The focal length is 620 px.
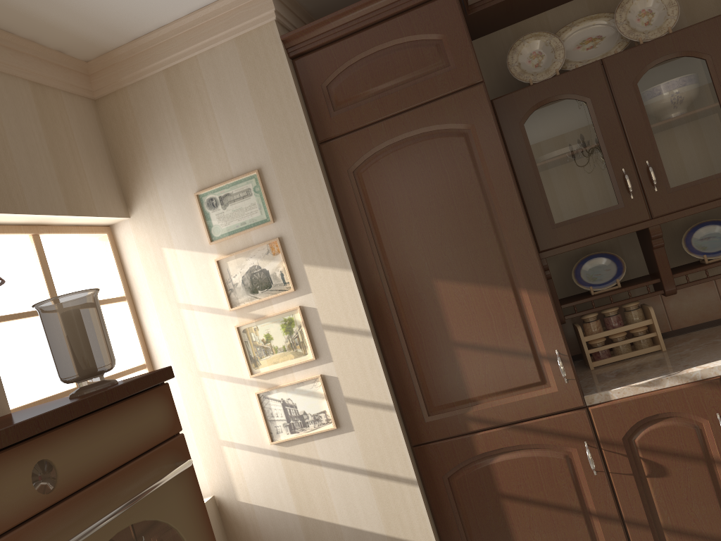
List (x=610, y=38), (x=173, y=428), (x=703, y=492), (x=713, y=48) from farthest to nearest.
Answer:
(x=610, y=38), (x=713, y=48), (x=703, y=492), (x=173, y=428)

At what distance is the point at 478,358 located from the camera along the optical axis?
83.2 inches

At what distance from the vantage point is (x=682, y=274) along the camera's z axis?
2.28m

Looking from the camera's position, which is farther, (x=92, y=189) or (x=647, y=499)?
(x=92, y=189)

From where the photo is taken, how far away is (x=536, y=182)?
2.31m

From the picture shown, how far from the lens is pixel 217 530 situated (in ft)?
7.60

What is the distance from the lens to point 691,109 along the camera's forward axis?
2.17 m

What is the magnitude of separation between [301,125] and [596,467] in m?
1.51

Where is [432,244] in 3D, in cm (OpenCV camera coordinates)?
(25, -9, 213)

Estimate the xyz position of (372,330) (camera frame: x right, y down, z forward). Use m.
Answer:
(0.04, 0.21, 2.18)

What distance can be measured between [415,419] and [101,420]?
1.19m

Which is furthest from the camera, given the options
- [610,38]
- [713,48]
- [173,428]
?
[610,38]

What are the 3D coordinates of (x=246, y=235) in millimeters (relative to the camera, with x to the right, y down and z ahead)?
(-415, -126, 2266)

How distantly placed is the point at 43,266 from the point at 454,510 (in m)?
1.60

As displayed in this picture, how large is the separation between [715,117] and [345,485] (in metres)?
1.82

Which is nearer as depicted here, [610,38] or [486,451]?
[486,451]

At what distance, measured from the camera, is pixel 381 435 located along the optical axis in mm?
2176

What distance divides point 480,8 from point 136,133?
137cm

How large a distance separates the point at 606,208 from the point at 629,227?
4.1 inches

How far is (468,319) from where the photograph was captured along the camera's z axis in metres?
2.11

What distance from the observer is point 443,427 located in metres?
2.15

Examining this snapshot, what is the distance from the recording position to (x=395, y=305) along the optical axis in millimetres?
2181
